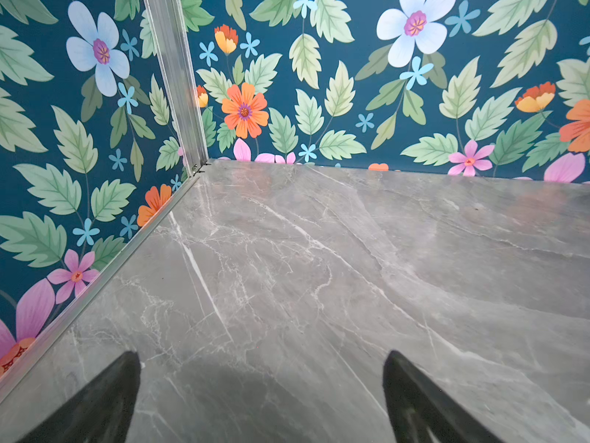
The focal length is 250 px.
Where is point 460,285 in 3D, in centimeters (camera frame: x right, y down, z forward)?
(15.5, 5.7, 25.7)

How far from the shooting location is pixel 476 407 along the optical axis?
18.0cm

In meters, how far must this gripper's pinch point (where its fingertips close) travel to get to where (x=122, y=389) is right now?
0.047

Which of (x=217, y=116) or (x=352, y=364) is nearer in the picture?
(x=352, y=364)

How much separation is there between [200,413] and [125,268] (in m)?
0.183

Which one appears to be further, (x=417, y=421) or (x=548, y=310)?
(x=548, y=310)

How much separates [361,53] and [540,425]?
1.342 ft

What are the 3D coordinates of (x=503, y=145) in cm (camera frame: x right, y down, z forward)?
(31.5, -10.9, 42.0)

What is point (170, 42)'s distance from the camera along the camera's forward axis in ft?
1.194

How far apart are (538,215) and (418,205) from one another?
13.6cm

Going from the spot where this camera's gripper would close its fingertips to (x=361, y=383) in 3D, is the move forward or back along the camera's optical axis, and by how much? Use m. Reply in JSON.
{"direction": "forward", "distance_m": 0.092}

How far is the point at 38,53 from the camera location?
0.204m

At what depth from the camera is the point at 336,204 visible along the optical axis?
0.362m

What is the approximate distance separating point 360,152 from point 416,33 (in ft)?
0.550

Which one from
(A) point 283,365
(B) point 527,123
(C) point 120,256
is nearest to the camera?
(A) point 283,365

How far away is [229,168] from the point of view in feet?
1.487

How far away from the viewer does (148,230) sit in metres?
0.320

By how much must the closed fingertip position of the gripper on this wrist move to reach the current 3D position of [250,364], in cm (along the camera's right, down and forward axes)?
(-2.3, 5.3, 9.6)

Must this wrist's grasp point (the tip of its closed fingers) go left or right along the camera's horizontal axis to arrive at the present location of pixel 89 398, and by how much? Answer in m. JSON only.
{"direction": "left", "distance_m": 0.044}

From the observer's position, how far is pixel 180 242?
30.0cm

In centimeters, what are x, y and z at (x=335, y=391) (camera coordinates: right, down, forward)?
(2.8, 11.3, 18.0)

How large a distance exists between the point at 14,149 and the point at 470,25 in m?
0.533

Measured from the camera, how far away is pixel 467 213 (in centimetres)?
34.9

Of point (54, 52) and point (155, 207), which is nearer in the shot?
point (54, 52)

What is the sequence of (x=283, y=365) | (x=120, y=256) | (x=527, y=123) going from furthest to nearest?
(x=527, y=123)
(x=120, y=256)
(x=283, y=365)

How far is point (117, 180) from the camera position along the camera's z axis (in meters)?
0.301

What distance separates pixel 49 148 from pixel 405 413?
339 mm
